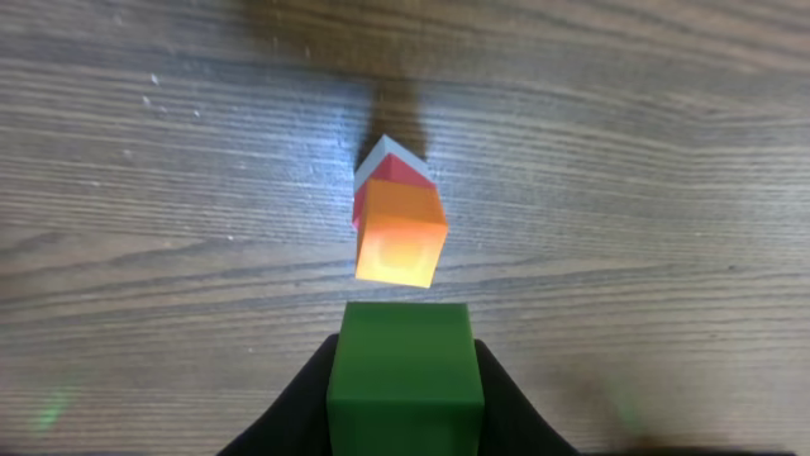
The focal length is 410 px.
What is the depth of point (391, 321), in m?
0.085
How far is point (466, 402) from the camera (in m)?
0.070
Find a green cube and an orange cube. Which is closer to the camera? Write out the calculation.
Green cube: at (406, 393), depth ≈ 7.0 cm
Orange cube: at (403, 223), depth ≈ 13.3 cm
Comparison: 7.0 < 13.3
Answer: green cube
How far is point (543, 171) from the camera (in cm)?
21.1
